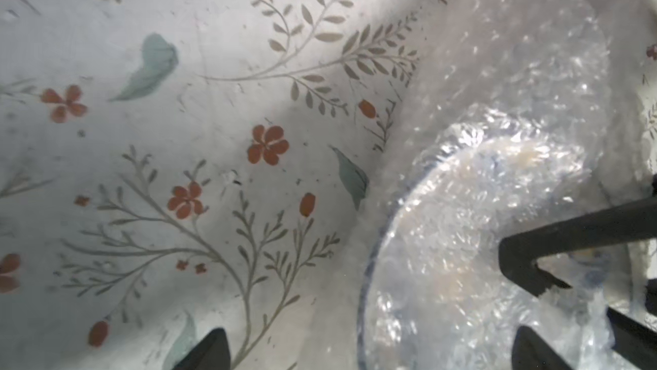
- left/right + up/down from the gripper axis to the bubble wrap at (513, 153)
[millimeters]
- 52 mm to the right, then 32 mm up
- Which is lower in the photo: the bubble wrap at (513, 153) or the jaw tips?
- the jaw tips
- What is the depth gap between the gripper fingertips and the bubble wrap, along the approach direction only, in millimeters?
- 48 mm
